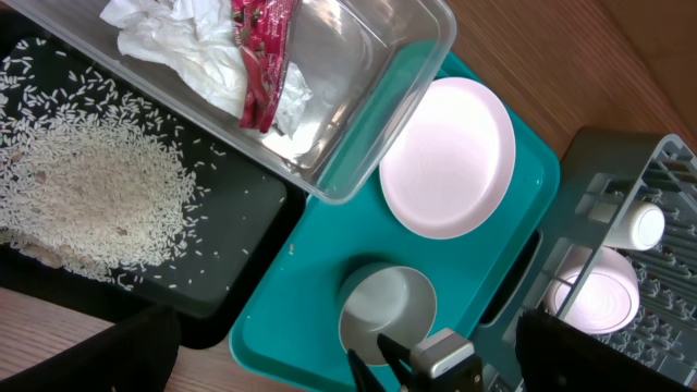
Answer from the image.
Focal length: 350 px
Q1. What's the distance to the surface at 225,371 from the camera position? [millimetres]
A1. The camera is 390 millimetres from the surface at 225,371.

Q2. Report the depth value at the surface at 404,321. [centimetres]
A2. 44.7 centimetres.

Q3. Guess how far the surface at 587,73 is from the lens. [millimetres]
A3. Depth: 485 millimetres.

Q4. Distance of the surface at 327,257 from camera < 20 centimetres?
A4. no

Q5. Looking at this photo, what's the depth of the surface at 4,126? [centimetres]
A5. It's about 28.0 centimetres away.

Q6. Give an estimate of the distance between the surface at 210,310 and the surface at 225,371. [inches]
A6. Somewhere around 3.1 inches.

